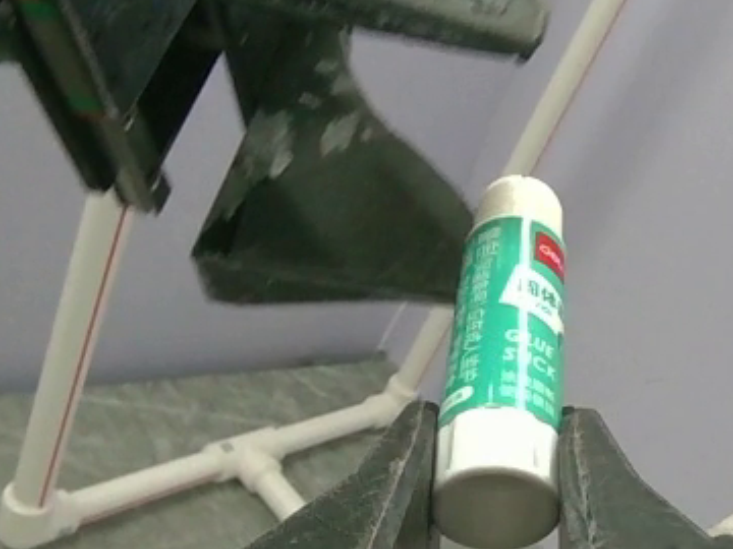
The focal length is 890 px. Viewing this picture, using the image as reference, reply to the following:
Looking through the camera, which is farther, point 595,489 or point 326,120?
point 326,120

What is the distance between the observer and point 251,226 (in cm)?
22.2

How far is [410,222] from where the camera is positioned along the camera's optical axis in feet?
0.718

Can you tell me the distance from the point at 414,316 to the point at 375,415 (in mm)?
165

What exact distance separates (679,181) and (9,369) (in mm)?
598

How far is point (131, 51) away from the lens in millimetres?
184

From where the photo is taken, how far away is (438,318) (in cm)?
86.6

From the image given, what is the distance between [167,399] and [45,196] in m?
0.223

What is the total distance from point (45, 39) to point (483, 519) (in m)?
0.116

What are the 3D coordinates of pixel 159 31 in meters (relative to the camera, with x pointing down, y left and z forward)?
(-0.048, 0.040, 0.190)

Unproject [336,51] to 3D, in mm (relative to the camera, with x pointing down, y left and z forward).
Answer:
(-61, 7, 252)

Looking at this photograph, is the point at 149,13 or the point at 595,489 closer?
the point at 595,489

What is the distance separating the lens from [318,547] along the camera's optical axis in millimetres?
87

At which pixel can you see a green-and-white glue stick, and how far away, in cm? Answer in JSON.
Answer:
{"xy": [510, 352], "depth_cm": 13.7}

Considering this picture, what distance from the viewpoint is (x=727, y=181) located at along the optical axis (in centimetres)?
70.5

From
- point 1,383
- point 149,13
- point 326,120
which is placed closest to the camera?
point 149,13

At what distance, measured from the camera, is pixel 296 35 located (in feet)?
0.821

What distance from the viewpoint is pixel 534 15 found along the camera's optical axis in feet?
0.468
